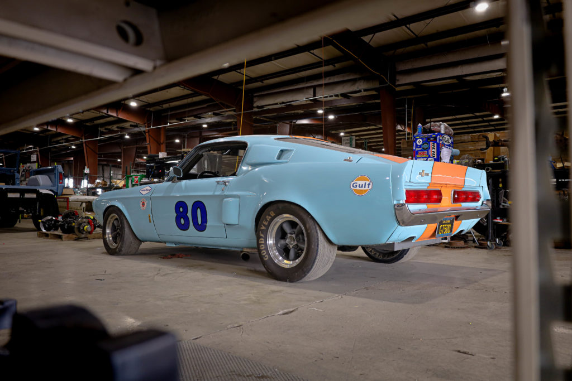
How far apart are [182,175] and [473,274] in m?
3.21

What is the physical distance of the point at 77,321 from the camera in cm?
80

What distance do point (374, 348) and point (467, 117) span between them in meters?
18.3

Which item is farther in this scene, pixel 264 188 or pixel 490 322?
pixel 264 188

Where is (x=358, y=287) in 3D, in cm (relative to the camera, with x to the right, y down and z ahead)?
(61, 82, 318)

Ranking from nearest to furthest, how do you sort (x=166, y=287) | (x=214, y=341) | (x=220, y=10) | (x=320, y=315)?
(x=220, y=10) < (x=214, y=341) < (x=320, y=315) < (x=166, y=287)

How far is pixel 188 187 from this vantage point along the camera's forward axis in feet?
13.4

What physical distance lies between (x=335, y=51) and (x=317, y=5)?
11.0 metres

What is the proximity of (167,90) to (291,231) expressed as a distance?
13027 mm

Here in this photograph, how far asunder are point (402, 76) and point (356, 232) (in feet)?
34.8

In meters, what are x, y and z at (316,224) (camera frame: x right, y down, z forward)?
(0.25, 0.28, 3.06)

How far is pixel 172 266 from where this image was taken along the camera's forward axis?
4.07 meters

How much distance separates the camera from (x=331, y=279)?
11.5ft

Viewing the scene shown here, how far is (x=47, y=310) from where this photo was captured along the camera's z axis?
2.72 ft

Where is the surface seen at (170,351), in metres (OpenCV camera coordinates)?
(-0.20, 0.28, 0.66)

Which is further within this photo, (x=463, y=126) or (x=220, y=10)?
(x=463, y=126)

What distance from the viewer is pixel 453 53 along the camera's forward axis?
10.6 m

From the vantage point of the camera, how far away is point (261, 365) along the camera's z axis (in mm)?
1692

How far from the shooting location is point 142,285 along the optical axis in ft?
10.4

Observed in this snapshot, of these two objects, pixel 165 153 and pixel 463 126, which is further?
pixel 463 126

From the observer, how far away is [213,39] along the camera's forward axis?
0.89 m

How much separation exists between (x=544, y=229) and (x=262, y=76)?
44.0ft

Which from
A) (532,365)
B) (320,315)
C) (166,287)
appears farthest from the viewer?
(166,287)
